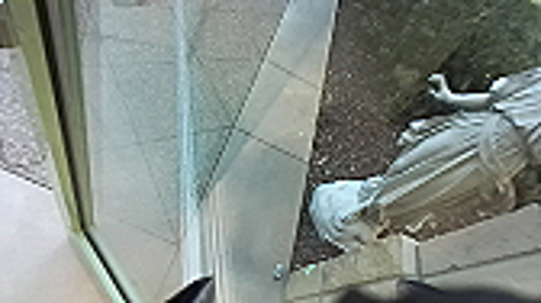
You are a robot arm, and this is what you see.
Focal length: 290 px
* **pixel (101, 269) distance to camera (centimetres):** 105
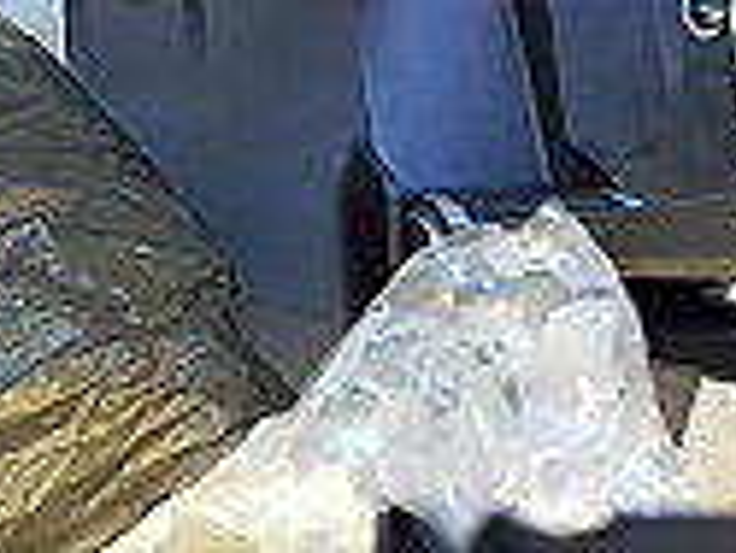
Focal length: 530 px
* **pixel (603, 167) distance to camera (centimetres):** 52
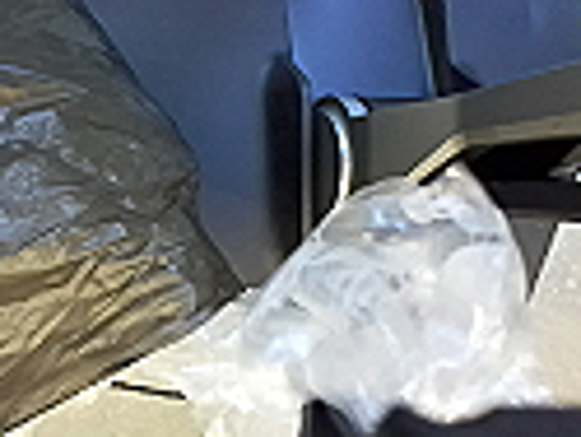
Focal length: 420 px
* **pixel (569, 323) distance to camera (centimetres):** 118
